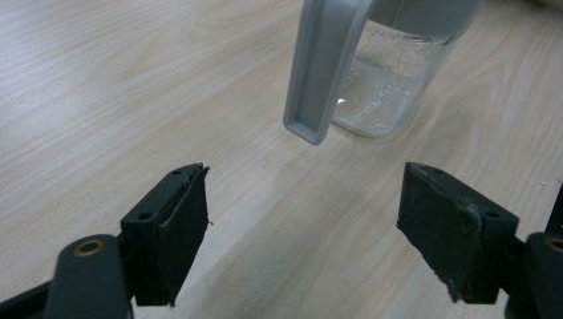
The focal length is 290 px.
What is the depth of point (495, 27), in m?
0.256
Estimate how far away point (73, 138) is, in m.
0.157
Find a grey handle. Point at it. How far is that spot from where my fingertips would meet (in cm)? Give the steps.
Where the fingertips would meet: at (306, 178), depth ≈ 11.4 cm
Grey handle: at (333, 21), depth ≈ 10.0 cm
Ahead = object depth - fingertip depth = 10.0 - 11.4 = -1.4 cm
Right of the fingertips ≈ 0.9 cm
Down from the fingertips ≈ -5.5 cm
Total distance = sqrt(ahead^2 + right^2 + down^2) = sqrt((-1.4)^2 + 0.9^2 + (-5.5)^2) = 5.7 cm
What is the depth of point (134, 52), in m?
0.200
